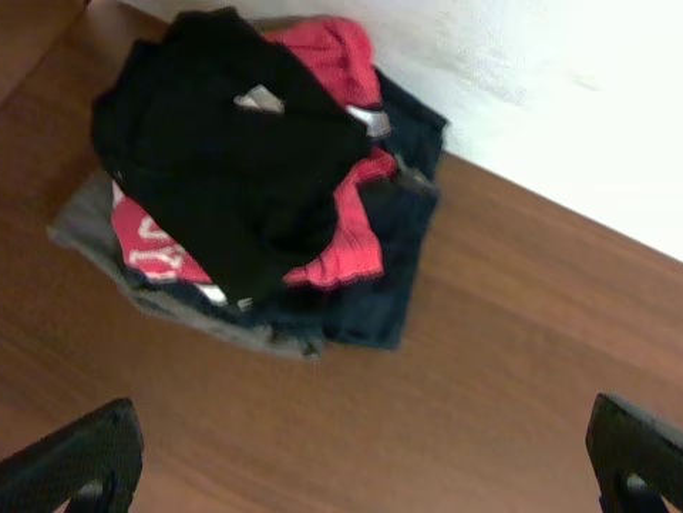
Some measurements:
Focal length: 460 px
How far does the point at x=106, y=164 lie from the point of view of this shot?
33.1 cm
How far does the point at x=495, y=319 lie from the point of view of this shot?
49.0 cm
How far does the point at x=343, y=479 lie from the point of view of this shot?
42.8 cm
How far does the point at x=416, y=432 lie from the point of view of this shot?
44.7 cm
